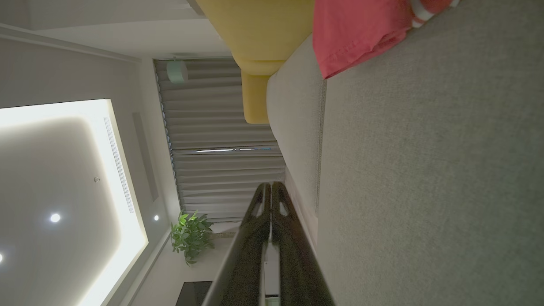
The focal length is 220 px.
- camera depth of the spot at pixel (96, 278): 242 cm
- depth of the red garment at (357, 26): 18 cm
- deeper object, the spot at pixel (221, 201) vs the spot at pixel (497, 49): the spot at pixel (221, 201)
